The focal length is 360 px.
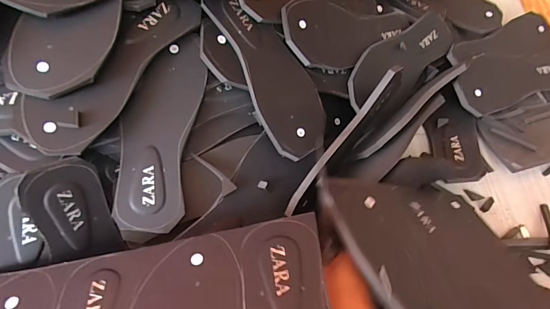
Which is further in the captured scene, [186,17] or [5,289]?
[186,17]

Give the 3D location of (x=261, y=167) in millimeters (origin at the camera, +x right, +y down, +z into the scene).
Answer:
(-18, 17, 479)

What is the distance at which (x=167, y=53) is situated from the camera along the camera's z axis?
0.454 metres

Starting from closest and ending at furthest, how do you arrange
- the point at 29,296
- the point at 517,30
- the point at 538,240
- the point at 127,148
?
the point at 29,296, the point at 127,148, the point at 538,240, the point at 517,30

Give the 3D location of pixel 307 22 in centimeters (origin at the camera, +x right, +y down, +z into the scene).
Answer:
(4.5, -18.6, 50.6)

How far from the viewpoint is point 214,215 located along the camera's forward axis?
17.53 inches

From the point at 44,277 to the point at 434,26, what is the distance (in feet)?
2.152

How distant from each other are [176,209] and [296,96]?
0.696 feet

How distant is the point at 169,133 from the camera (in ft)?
1.427

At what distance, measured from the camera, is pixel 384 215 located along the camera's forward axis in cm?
40.6

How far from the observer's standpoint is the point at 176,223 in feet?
1.383

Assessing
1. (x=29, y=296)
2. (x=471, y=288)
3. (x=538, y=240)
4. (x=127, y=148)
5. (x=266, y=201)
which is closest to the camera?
(x=29, y=296)

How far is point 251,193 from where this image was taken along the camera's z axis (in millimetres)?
465

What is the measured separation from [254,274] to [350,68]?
34.9 cm

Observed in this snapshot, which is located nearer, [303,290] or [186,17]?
[303,290]

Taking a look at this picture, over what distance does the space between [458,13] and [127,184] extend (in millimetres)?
680

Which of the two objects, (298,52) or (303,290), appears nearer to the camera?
(303,290)

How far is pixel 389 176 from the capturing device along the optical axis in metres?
0.477

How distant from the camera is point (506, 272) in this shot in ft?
1.375

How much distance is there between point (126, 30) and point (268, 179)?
0.830 feet

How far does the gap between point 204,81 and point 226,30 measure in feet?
0.239

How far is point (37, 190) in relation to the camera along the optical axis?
0.361m

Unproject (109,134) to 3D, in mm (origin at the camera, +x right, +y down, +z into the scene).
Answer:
(-201, -24, 430)
